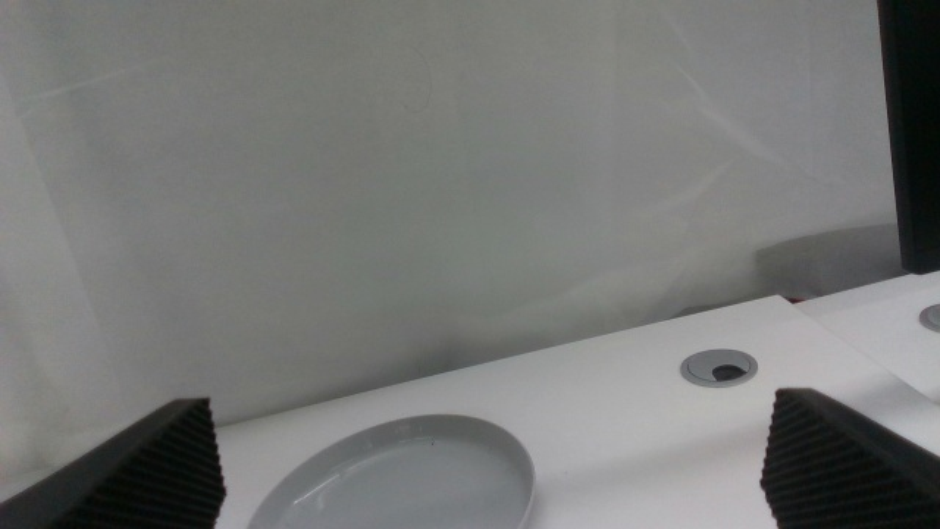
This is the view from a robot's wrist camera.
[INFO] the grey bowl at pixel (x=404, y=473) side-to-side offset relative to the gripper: 5 cm left.
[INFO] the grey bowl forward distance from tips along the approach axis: 29 cm.
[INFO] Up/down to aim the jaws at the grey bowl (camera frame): Down.
